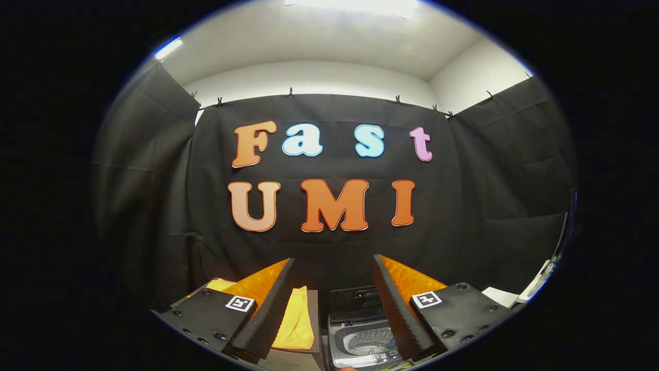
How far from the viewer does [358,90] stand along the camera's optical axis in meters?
1.21

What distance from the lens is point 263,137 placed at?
2.948ft

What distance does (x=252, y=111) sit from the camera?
3.030ft

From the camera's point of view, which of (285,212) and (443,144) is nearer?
(285,212)

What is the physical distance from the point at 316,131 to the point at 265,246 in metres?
0.83

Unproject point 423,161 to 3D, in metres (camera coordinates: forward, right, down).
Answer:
(0.978, 0.600, -0.215)

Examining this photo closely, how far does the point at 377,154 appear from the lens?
951 millimetres

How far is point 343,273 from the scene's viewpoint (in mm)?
842

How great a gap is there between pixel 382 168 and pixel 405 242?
542mm

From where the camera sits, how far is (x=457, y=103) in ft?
3.70

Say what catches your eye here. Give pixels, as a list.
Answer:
- small grey top-loading washing machine [360,330]
- yellow cloth [297,320]

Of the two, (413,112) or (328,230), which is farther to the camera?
(413,112)

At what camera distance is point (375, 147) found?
0.96m

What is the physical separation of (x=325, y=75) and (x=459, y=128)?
1.31 meters

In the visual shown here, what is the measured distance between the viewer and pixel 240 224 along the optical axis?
83.3 cm

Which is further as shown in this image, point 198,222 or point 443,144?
point 443,144

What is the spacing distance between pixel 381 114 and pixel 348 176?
1.924ft

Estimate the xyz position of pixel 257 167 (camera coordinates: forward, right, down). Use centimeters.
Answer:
(87.7, -44.4, -14.8)
